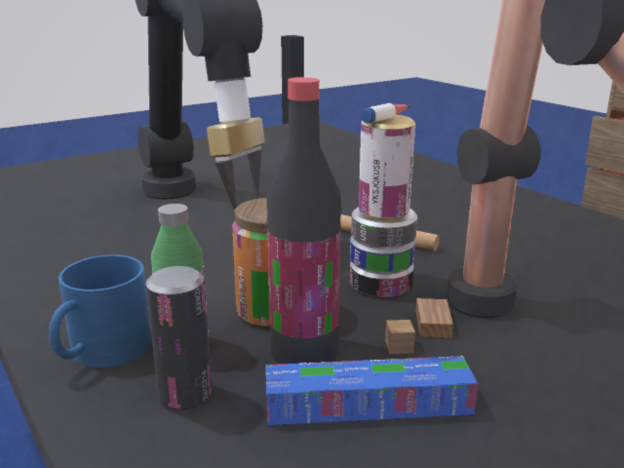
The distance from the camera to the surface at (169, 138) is 1152 millimeters.
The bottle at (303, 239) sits 623 millimeters from the camera.
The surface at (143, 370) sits 680 millimeters from the camera.
